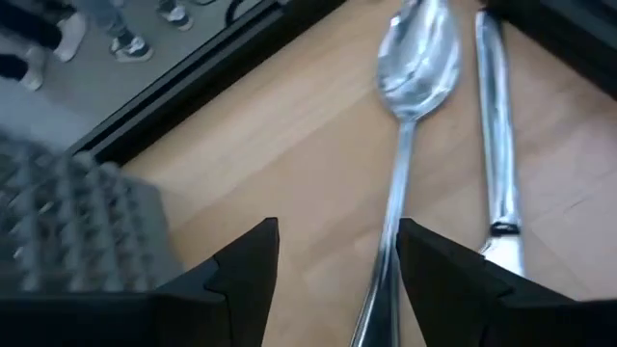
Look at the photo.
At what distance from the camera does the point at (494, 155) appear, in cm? 13.0 centimetres
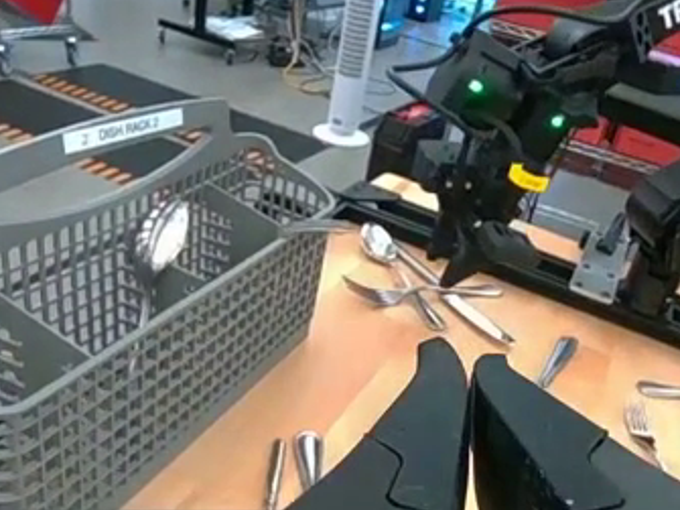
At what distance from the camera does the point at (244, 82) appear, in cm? 388.4 centimetres
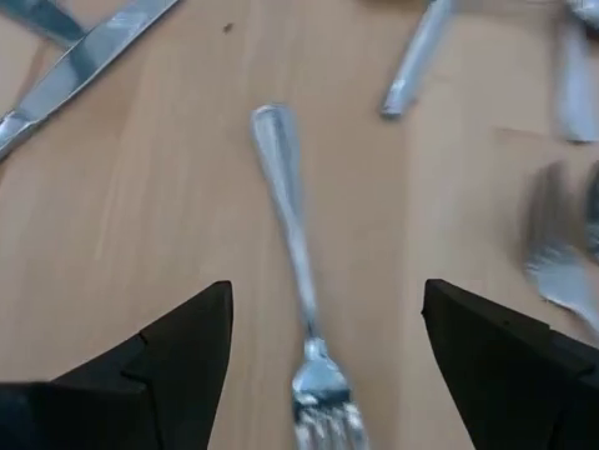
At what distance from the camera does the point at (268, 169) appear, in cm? 19.0 centimetres
